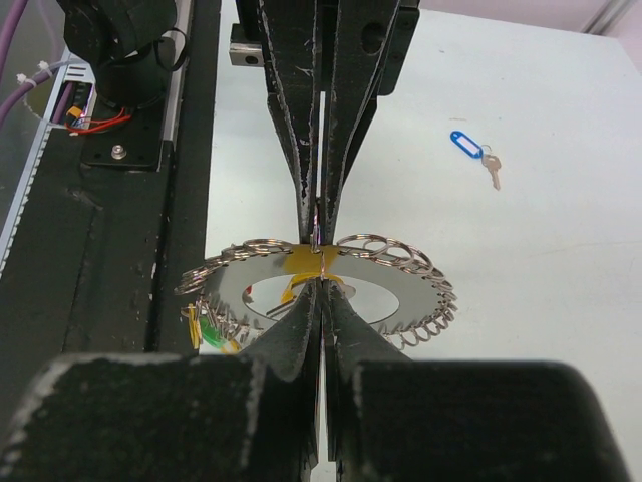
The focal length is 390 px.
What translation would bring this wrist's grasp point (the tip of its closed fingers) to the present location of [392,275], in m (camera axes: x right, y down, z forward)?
(0.033, -0.002, 0.037)

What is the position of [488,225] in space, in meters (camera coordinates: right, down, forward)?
(0.185, -0.021, 0.445)

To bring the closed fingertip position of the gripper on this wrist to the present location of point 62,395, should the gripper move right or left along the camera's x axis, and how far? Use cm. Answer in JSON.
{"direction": "left", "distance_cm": 2.1}

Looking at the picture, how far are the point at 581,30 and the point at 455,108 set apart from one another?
0.426 metres

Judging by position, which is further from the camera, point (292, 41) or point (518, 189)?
point (518, 189)

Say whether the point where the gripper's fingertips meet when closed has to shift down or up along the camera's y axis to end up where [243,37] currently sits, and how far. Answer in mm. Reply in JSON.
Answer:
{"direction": "up", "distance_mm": 112}

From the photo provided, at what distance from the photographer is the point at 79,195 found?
0.363 m

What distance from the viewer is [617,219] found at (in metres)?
0.489

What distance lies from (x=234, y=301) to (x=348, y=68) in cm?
12.7

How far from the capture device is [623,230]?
1.584 feet

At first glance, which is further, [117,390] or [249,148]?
[249,148]

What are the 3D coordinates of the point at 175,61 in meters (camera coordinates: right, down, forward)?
(-0.174, -0.210, 0.451)

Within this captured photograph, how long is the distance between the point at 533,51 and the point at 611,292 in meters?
0.420

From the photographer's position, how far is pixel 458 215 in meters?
0.443

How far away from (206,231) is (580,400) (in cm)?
37.2

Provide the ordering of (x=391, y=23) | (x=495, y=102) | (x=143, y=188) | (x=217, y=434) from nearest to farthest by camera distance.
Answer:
(x=217, y=434) < (x=391, y=23) < (x=143, y=188) < (x=495, y=102)

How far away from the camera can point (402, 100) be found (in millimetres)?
515

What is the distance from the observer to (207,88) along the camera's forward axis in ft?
1.522

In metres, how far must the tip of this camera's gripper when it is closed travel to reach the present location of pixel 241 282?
0.058

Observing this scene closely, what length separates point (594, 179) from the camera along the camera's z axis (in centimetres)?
51.7

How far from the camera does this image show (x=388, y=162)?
46.1 cm

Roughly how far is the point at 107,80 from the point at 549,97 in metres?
0.588

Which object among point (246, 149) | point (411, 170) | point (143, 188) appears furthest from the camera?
point (411, 170)

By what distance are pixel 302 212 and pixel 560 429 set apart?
13.3 centimetres

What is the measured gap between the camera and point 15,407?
279 millimetres

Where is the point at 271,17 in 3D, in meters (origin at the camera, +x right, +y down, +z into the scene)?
(-0.018, -0.074, 0.128)

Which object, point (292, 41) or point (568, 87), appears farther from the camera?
point (568, 87)
